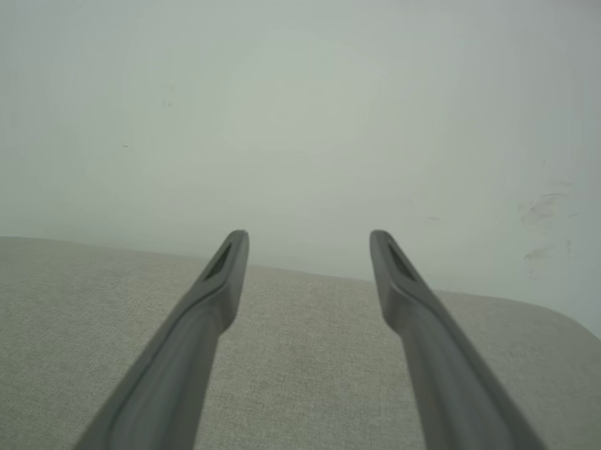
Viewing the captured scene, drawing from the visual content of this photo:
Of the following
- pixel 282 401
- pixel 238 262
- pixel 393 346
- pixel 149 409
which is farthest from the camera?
pixel 393 346

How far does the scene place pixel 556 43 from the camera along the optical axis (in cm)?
45.8

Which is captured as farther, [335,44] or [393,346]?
[335,44]

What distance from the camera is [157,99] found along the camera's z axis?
601 millimetres

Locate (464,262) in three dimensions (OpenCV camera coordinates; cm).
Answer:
(33.0, 7.5, 60.4)

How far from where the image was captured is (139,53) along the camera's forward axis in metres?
0.578

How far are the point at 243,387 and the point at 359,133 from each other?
1.487 ft

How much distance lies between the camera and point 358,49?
0.514 metres

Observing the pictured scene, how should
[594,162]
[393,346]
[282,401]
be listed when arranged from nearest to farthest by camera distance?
1. [282,401]
2. [393,346]
3. [594,162]

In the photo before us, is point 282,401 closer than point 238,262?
No

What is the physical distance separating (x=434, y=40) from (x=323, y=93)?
200 mm

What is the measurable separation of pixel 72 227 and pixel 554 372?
0.952 m

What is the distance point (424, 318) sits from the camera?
0.233ft

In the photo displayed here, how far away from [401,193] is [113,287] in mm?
500

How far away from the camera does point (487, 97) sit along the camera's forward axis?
503 mm

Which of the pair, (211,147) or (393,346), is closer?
(393,346)

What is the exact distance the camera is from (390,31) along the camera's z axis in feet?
1.627

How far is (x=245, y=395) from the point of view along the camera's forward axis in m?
0.272

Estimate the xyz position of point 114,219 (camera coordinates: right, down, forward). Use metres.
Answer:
(-0.434, -0.013, 0.712)

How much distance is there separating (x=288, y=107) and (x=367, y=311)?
38.8 centimetres

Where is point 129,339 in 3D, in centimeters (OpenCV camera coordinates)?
(-18.2, 12.2, 32.4)

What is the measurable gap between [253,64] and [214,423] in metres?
0.549

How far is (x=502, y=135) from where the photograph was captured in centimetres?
51.7
